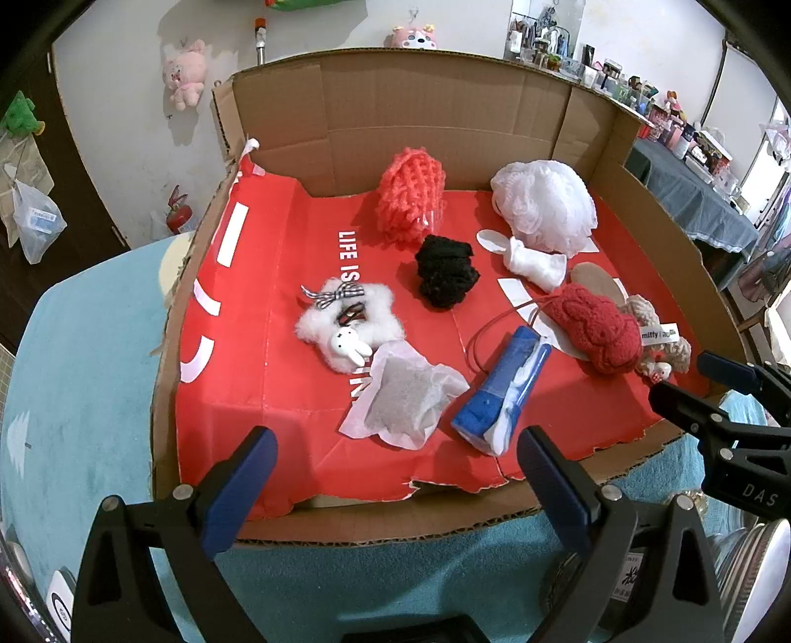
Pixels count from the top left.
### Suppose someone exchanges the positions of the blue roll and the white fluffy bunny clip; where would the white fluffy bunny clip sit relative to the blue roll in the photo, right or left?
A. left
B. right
B.

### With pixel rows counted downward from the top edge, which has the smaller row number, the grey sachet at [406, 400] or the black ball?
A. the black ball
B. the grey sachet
A.

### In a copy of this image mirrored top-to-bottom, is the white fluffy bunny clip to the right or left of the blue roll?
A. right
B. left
B.

